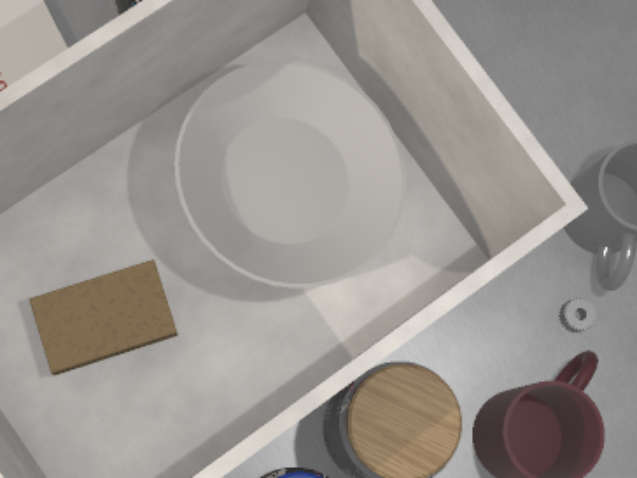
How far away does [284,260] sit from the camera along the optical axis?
0.908 metres

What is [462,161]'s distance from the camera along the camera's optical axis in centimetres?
92.4

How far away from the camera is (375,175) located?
0.940m

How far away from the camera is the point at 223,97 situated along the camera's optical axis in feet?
3.013

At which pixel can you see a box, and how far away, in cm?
[102, 317], 95.4 cm

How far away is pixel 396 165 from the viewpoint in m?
0.937

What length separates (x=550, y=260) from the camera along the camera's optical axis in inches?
40.28

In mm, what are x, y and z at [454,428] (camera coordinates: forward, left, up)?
(852, -87, -121)

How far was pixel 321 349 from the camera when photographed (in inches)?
39.05

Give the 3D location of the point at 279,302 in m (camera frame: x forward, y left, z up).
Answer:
(0.995, 0.030, -0.047)

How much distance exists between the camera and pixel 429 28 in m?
0.821
